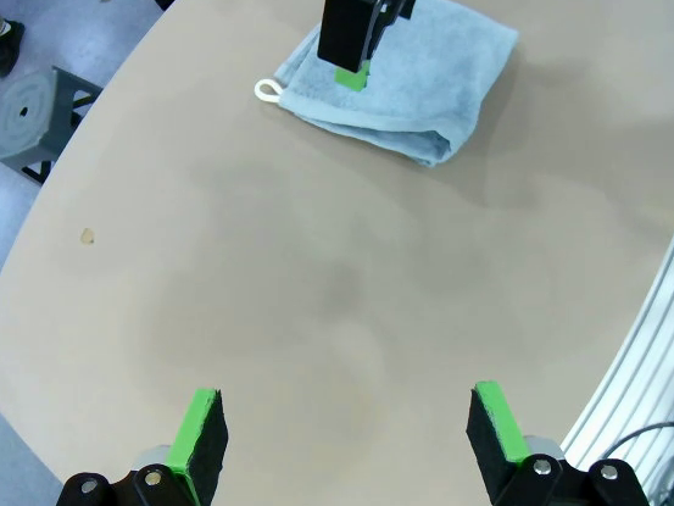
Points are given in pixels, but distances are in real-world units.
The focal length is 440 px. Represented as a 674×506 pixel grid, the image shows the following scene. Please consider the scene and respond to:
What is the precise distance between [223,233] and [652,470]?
0.613 meters

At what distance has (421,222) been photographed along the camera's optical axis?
373 millimetres

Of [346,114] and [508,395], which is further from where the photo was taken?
[346,114]

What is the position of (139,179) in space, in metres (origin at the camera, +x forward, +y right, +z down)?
(0.408, -0.198, -0.075)

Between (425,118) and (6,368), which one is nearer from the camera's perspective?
(425,118)

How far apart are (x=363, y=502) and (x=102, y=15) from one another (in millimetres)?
1919

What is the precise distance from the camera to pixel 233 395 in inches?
14.64

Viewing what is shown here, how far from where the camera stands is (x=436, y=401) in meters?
0.353

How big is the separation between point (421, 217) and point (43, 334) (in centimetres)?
41.2

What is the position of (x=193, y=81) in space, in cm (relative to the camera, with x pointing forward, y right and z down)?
(41.6, -14.8, -17.8)

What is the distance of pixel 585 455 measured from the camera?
44.8 centimetres

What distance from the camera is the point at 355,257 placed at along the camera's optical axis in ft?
1.232

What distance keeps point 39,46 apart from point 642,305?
7.224ft

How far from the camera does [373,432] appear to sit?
35.5cm

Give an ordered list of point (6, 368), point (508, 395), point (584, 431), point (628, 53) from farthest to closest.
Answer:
point (584, 431)
point (6, 368)
point (628, 53)
point (508, 395)

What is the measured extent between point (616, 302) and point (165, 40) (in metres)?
0.534

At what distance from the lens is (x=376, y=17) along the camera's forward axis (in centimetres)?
21.9

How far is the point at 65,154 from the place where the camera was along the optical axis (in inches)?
16.75

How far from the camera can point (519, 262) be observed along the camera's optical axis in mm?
360

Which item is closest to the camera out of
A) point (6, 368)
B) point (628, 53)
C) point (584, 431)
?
point (628, 53)

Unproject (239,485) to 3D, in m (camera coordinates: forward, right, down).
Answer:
(0.360, -0.091, 0.213)

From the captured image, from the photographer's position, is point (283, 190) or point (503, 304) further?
point (283, 190)

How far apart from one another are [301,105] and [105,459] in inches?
15.95
